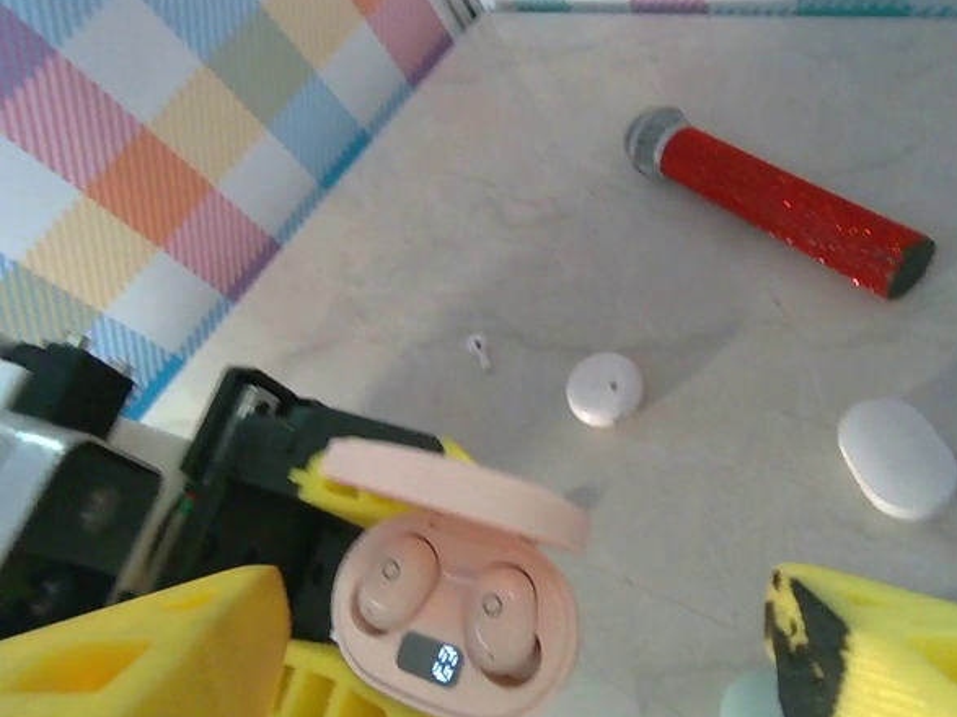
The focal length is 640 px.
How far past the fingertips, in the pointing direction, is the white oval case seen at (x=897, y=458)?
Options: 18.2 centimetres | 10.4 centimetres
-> 18.2 centimetres
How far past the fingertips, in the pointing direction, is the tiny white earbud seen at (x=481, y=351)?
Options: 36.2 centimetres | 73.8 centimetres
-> 36.2 centimetres
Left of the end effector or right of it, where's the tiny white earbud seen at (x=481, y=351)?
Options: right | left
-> left
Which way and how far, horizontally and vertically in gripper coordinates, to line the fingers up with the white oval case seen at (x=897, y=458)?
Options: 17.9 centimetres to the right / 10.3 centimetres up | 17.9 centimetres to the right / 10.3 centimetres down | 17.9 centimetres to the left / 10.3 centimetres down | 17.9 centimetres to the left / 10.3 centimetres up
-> 17.9 centimetres to the right / 10.3 centimetres down
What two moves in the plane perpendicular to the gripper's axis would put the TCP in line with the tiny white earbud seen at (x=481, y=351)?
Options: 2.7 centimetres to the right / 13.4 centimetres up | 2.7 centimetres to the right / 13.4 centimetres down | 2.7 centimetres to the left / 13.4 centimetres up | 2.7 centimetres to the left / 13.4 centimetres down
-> 2.7 centimetres to the left / 13.4 centimetres down
